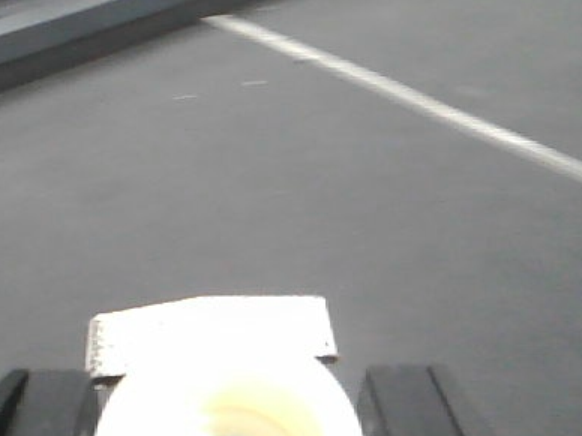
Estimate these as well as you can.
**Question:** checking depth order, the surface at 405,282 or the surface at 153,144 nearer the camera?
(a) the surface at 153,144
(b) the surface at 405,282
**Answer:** (b)

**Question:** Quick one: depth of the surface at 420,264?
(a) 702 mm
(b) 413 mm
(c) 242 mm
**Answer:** (a)

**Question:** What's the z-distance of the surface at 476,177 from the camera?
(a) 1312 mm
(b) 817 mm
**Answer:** (b)

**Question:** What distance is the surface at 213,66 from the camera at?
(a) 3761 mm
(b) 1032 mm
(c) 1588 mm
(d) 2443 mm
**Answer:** (b)

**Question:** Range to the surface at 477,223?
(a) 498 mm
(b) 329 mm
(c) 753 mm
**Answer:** (c)

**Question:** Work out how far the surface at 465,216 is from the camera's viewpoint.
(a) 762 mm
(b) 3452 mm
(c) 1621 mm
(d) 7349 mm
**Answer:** (a)

